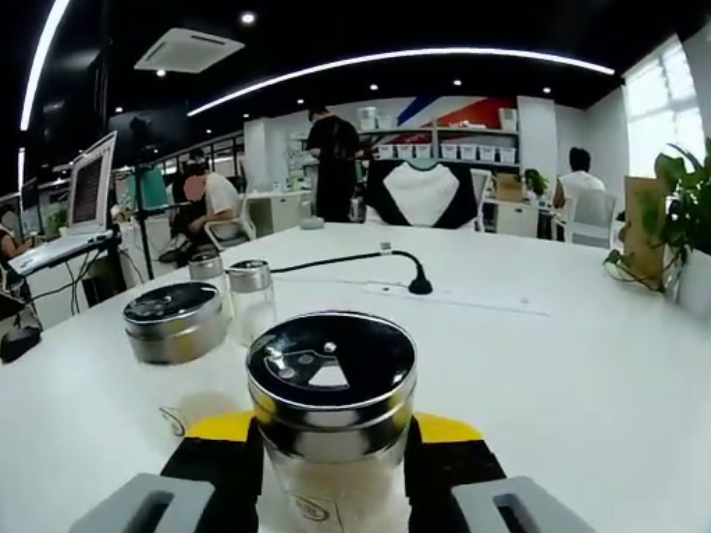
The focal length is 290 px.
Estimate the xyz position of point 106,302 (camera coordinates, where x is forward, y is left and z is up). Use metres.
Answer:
(0.405, 0.469, -0.061)

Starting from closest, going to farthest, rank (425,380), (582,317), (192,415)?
(192,415), (425,380), (582,317)

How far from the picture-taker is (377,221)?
3.842ft

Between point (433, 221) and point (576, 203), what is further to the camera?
point (576, 203)

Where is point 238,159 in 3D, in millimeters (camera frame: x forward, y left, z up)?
(5485, 2384, 2267)

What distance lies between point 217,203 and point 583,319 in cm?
220.3

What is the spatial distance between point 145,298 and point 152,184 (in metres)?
1.790

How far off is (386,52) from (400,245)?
3359mm

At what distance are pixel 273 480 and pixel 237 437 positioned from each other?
0.108 m

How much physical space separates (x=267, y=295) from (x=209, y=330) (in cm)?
17.3

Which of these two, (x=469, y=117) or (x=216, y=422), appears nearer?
(x=216, y=422)

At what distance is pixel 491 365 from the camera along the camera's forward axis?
10.12 inches

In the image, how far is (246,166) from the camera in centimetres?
553.1

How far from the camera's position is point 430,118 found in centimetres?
461.7

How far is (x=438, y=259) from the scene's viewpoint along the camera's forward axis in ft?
2.004

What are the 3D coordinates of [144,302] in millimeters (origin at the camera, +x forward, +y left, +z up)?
(121, 107, -17)

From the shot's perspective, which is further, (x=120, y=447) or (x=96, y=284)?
(x=96, y=284)

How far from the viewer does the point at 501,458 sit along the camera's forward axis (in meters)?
0.151

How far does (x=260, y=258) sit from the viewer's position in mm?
660

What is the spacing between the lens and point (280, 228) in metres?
3.415

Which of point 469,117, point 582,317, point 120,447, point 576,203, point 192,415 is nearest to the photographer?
point 192,415

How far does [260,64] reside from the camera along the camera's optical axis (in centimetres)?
331.1

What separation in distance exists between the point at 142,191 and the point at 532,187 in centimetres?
327.4
